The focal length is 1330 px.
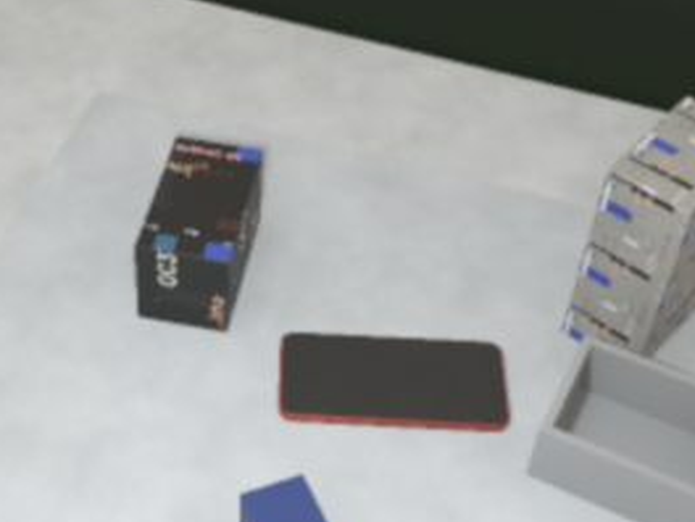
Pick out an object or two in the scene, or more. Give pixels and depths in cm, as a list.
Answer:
- tray (643,431): 93.5 cm
- box (662,228): 87.7 cm

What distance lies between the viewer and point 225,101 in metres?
1.15

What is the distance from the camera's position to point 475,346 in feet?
3.18

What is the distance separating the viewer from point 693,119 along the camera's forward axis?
922 mm

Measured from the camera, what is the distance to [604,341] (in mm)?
971

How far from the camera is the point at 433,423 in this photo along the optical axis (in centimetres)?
91.9

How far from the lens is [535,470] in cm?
89.8
